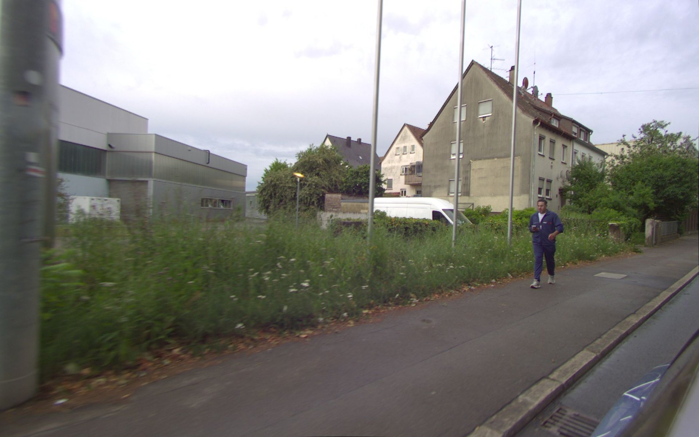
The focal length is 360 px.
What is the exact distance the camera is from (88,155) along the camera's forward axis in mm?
36720

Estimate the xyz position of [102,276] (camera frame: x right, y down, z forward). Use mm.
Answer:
(-2696, 668, 4029)

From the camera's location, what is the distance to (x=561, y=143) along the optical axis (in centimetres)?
2710

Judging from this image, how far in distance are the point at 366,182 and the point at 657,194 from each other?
2023cm

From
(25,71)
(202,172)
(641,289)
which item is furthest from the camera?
(202,172)

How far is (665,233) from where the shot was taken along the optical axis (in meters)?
19.5

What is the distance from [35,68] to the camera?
2502 millimetres

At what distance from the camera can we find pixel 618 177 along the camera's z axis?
2347cm

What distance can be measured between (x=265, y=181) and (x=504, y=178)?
21341 mm

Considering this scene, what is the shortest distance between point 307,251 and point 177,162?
136ft

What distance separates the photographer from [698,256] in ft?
43.1

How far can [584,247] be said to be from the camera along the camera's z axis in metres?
11.3

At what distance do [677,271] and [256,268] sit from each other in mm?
10544

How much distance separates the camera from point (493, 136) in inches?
1069

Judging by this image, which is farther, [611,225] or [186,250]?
[611,225]

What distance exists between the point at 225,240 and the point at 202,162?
45958 mm

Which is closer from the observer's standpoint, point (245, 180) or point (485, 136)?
point (485, 136)

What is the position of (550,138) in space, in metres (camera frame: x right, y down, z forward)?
(14.63, -5.19, 25.71)

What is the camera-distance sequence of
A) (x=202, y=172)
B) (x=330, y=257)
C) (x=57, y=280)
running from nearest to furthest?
(x=57, y=280) → (x=330, y=257) → (x=202, y=172)

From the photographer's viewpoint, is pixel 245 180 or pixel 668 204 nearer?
pixel 668 204

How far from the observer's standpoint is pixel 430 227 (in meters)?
12.3

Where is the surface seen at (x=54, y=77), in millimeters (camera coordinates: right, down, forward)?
(-2129, -969, 2650)

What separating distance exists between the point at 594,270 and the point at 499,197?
56.9 ft
